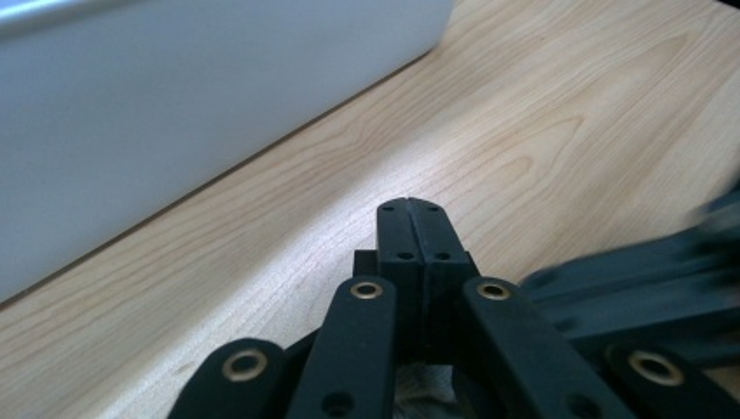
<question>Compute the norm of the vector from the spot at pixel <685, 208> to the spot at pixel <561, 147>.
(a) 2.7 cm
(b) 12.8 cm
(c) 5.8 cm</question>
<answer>(c)</answer>
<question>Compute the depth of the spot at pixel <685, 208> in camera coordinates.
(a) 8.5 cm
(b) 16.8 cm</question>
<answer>(b)</answer>
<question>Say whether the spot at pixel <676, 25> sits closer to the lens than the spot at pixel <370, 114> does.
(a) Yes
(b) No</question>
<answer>(b)</answer>
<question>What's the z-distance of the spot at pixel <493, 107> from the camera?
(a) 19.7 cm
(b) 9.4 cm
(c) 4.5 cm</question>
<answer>(a)</answer>
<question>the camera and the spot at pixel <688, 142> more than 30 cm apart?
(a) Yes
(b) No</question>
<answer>(b)</answer>
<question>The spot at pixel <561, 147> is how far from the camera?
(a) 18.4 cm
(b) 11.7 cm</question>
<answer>(a)</answer>
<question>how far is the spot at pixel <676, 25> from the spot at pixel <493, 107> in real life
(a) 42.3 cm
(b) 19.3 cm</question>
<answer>(b)</answer>
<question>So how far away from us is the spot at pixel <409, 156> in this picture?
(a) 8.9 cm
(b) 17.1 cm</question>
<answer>(b)</answer>
